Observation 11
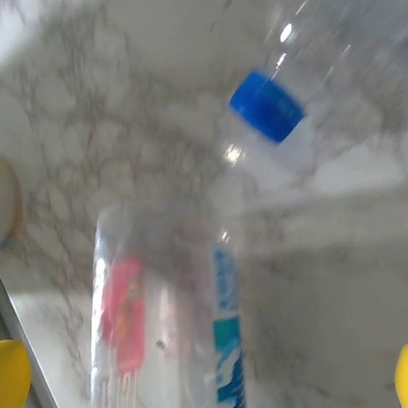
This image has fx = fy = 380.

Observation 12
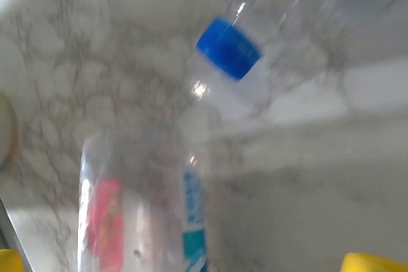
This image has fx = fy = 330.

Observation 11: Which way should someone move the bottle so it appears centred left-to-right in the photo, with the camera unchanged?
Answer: left
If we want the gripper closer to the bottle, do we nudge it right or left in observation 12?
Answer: right
